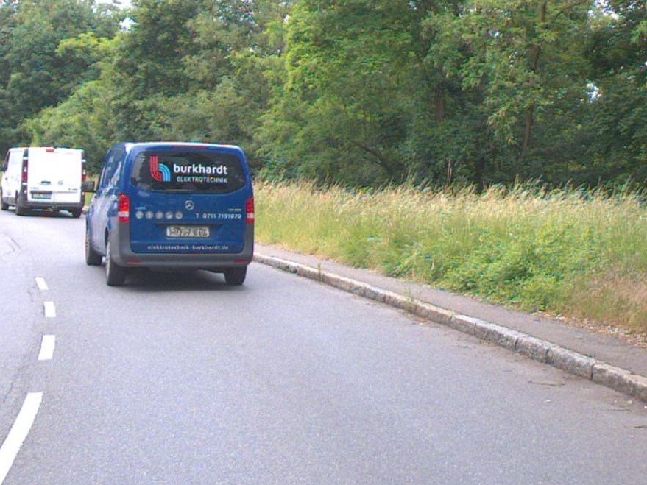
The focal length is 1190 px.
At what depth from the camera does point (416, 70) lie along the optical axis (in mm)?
31129

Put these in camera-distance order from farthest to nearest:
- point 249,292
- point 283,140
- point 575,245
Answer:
point 283,140, point 249,292, point 575,245

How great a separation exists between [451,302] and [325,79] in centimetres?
1719

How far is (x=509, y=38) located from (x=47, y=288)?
20331 millimetres

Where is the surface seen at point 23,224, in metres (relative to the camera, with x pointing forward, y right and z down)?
(31.48, -7.82, -0.47)

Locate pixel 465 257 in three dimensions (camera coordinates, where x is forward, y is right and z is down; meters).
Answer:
(15.76, 1.89, 0.19)

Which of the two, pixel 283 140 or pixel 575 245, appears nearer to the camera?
pixel 575 245

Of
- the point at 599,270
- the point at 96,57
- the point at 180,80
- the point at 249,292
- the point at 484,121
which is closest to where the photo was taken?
the point at 599,270

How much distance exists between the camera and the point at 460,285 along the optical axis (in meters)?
15.4

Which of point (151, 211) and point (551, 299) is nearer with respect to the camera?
point (551, 299)

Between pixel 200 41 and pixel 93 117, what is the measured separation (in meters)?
19.5

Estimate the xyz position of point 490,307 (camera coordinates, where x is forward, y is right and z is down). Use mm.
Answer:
(13454, 1898, 701)

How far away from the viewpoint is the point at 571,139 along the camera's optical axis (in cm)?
3746

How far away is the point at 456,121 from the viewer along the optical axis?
31487mm

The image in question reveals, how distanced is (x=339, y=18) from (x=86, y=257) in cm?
1313

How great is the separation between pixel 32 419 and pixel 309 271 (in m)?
10.3

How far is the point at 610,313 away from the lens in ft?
39.5

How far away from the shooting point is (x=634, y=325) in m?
11.5

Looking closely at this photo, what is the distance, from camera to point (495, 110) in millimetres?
31687

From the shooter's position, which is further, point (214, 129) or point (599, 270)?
point (214, 129)

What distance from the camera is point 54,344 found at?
11.0 meters

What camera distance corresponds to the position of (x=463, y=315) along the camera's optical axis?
12.3 m

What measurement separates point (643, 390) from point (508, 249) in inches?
261
